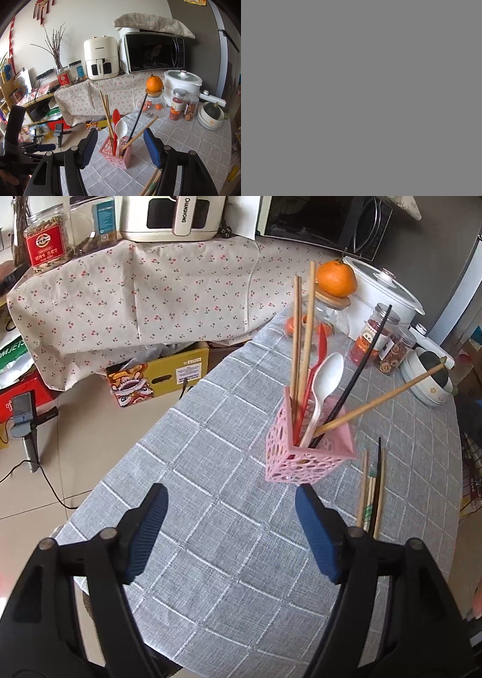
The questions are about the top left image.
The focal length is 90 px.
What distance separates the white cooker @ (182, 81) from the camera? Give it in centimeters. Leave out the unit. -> 35.1
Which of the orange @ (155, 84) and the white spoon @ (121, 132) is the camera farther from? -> orange
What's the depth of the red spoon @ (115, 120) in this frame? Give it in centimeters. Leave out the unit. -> 24.7
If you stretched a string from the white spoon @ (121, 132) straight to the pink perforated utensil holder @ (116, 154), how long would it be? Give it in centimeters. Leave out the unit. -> 7.3
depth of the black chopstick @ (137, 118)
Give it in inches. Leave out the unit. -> 9.4
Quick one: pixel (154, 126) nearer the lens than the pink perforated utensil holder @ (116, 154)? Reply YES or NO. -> NO.
